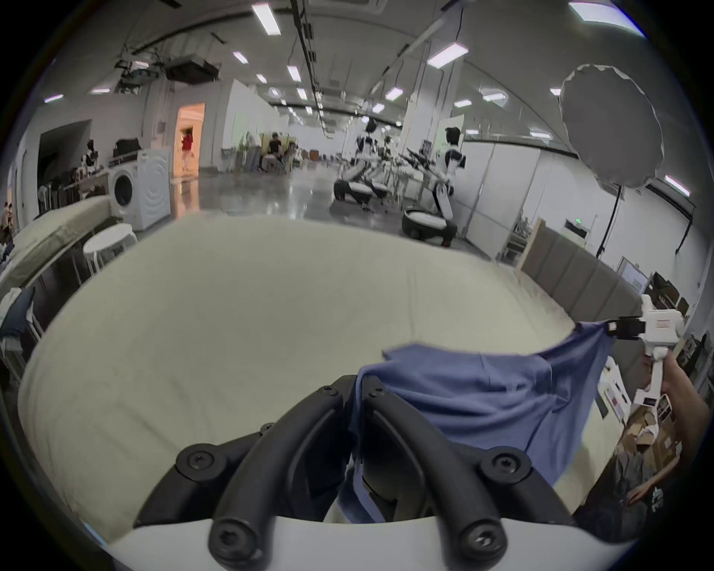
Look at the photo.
Operator: How far off is the spot at pixel [508, 339] from whoever took this picture? Answer in a sentence.
Robot: The range from the camera to the spot at pixel [508, 339] is 19.1 in.
Operator: What is the distance between the camera and the spot at pixel [190, 344]? Answer in a sentence.
Robot: Looking through the camera, the spot at pixel [190, 344] is about 11.1 in away.
Operator: Compare the depth of the spot at pixel [264, 176] and the spot at pixel [363, 289]; which is closer to the camera? Answer in a sentence.
Robot: Of the two, the spot at pixel [264, 176] and the spot at pixel [363, 289], the one nearest the camera is the spot at pixel [363, 289].
Operator: I'd like to know the distance between the spot at pixel [264, 176] and the spot at pixel [344, 318]. Answer in a sentence.
Robot: From the spot at pixel [264, 176] to the spot at pixel [344, 318] it is 250.0 in.
Operator: Which is the closer of the two, the spot at pixel [453, 340] or the spot at pixel [345, 223]? Answer in a sentence.
Robot: Of the two, the spot at pixel [453, 340] and the spot at pixel [345, 223], the one nearest the camera is the spot at pixel [453, 340].
Operator: How far from the camera would you say the spot at pixel [344, 318] is? Answer in a sentence.
Robot: The distance between the camera and the spot at pixel [344, 318] comes out to 17.1 in.
Operator: Any idea how far the spot at pixel [190, 344] is from the spot at pixel [345, 223]? Answer in a sentence.
Robot: The spot at pixel [190, 344] and the spot at pixel [345, 223] sit about 102.4 in from each other.
